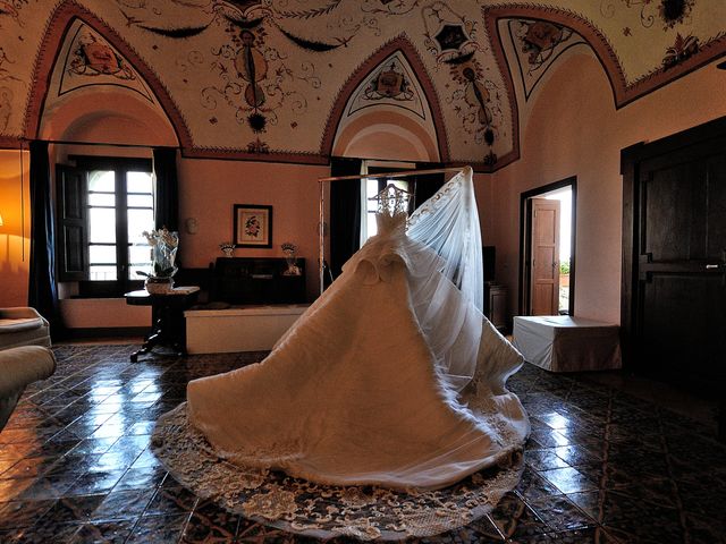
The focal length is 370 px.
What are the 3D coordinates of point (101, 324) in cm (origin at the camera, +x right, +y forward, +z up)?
(-416, 596, -84)

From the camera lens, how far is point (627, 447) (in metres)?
2.30

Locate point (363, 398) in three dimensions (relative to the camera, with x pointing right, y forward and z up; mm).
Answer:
(3, 2172, -733)

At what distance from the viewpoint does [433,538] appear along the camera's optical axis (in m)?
1.49

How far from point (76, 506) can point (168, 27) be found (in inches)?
215

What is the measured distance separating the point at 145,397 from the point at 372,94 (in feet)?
17.7

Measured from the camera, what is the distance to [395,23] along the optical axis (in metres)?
5.07

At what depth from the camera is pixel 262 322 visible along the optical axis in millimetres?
5000

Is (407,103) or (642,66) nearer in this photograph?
(642,66)

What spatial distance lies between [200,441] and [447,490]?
57.9 inches

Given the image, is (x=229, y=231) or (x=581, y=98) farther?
(x=229, y=231)

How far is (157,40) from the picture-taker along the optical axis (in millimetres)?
5035

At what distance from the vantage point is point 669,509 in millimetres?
1706

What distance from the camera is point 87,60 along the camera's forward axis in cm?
532

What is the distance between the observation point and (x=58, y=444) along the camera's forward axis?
7.72 feet

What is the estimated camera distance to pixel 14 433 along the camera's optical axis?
2514mm

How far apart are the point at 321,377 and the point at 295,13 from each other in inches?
188

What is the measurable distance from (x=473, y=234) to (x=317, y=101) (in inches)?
161

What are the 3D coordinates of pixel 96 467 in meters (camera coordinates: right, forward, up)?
(-1.47, 2.07, -1.08)

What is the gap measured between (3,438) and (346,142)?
5.68m

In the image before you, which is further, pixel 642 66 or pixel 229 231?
pixel 229 231

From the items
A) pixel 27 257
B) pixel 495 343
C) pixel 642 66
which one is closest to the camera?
pixel 495 343

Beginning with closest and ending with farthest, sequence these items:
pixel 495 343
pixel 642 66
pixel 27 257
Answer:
pixel 495 343, pixel 642 66, pixel 27 257
